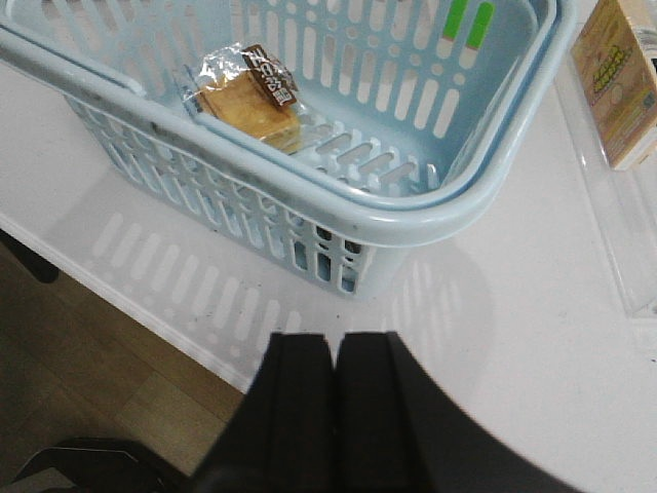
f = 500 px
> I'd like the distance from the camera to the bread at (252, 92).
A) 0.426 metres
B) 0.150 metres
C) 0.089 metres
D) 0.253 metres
A)
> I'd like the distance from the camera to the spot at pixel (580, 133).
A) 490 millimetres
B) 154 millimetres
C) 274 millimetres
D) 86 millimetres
A)
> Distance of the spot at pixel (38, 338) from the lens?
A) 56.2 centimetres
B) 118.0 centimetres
B)
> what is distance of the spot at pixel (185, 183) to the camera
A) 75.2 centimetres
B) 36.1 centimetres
B)
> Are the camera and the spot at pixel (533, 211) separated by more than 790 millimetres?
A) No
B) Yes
A)
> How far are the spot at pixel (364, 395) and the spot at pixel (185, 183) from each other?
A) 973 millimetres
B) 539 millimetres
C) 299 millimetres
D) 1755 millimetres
C)
